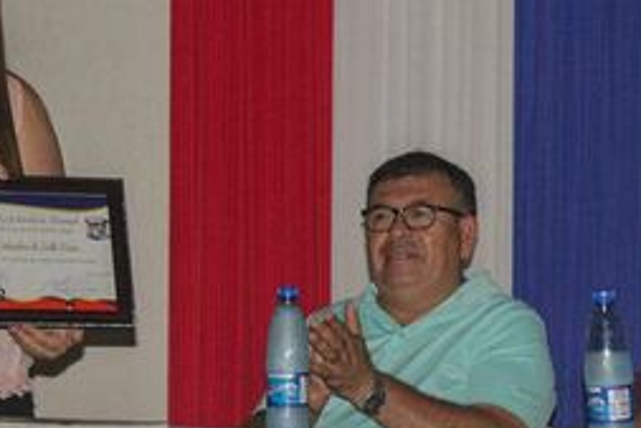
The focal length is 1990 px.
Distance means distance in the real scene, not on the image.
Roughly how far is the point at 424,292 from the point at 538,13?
1.12m

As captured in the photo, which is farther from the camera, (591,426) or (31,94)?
(31,94)

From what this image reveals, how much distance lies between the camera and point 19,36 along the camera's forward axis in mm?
4924

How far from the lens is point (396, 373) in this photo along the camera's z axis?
12.0 feet

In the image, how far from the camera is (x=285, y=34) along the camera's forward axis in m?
4.72

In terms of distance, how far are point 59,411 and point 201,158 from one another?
714 mm

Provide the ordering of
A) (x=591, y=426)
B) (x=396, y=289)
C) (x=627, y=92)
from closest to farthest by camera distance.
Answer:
(x=591, y=426), (x=396, y=289), (x=627, y=92)

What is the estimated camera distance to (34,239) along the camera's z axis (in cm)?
335

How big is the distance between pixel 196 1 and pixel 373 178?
1183 millimetres

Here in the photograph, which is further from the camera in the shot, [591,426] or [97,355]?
[97,355]

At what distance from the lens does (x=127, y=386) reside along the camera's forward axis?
15.9ft

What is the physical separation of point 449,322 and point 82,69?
1.59m

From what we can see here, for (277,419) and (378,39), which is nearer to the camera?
(277,419)

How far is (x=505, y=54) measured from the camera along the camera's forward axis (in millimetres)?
4605

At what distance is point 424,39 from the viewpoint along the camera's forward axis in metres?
4.66

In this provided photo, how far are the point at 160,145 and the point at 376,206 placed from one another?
1240 millimetres

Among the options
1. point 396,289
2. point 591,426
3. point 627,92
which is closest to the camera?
point 591,426

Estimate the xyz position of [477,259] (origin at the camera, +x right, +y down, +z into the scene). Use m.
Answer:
(0.37, 0.11, 4.62)

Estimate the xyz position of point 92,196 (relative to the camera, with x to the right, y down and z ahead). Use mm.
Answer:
(-390, -30, 3417)

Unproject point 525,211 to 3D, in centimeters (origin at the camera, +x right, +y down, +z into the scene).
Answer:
(47, -1, 458)

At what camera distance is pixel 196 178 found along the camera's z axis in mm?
4803

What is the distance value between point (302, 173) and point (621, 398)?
213cm

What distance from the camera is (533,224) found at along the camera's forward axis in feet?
15.0
